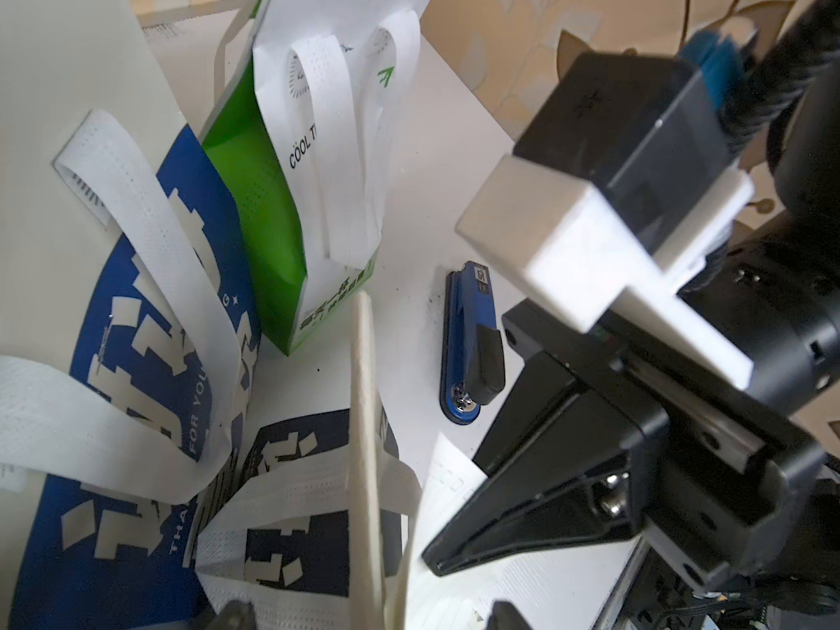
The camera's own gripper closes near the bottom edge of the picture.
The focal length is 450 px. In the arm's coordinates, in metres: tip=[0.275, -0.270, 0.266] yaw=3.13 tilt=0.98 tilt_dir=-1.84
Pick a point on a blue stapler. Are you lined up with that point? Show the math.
Blue stapler: pixel (471, 341)
Where the gripper would land if lowered vertically: (282, 617)
Gap right in the picture: about 0.171 m
Gap up in the picture: about 0.207 m
Picture right, in the arm's axes = (cos(yaw), sin(yaw)) = (cos(3.13), sin(3.13)) = (-1.000, 0.012)
Picture up, in the arm's axes = (-sin(yaw), cos(yaw)) = (-0.012, -1.000)
Move = gap right * picture right + gap up * picture up = 0.171 * (-1.000, 0.012) + 0.207 * (-0.012, -1.000) = (-0.173, -0.205) m
New position = tip + move = (0.275, -0.270) + (-0.173, -0.205) = (0.102, -0.475) m
Distance to move = sqrt((-0.173)^2 + (-0.205)^2) = 0.268 m
Lined up (within 0.02 m)? 0.268 >= 0.02, so no
